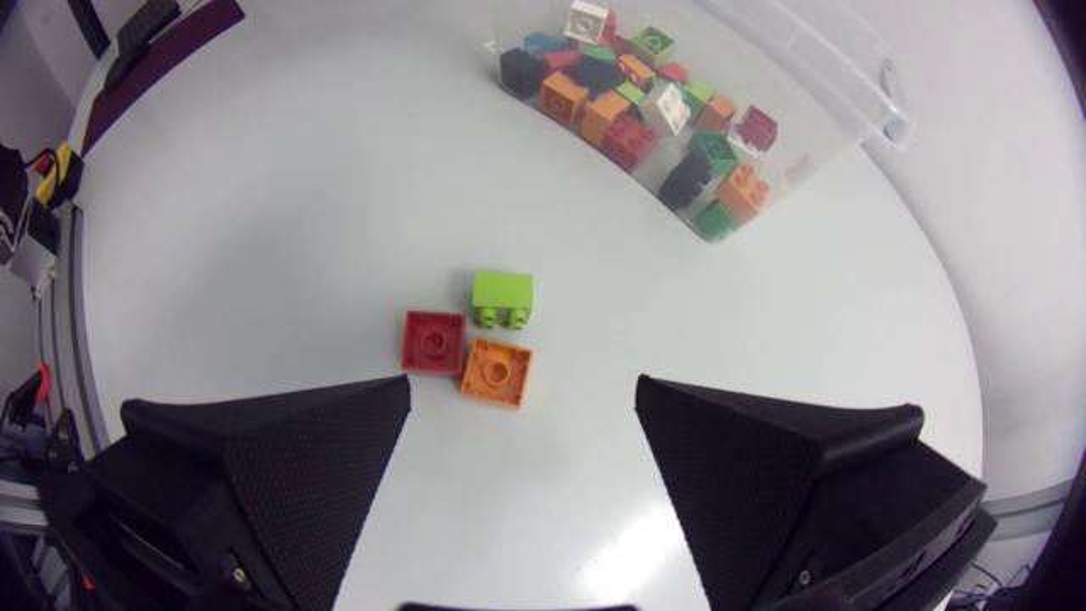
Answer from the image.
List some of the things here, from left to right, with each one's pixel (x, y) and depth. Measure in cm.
1. red toy block: [433, 341], 20.4 cm
2. orange toy block: [494, 372], 19.8 cm
3. lime green toy block: [506, 299], 19.9 cm
4. red toy block: [554, 61], 23.6 cm
5. orange toy block: [562, 99], 26.2 cm
6. white toy block: [586, 21], 18.8 cm
7. orange toy block: [599, 112], 24.9 cm
8. red toy block: [626, 141], 25.1 cm
9. orange toy block: [637, 72], 19.6 cm
10. lime green toy block: [650, 44], 17.3 cm
11. white toy block: [664, 111], 20.5 cm
12. red toy block: [672, 70], 17.7 cm
13. lime green toy block: [699, 92], 17.6 cm
14. lime green toy block: [715, 148], 19.8 cm
15. lime green toy block: [715, 221], 24.3 cm
16. orange toy block: [716, 114], 17.9 cm
17. clear plastic bin: [720, 109], 17.4 cm
18. orange toy block: [744, 194], 20.7 cm

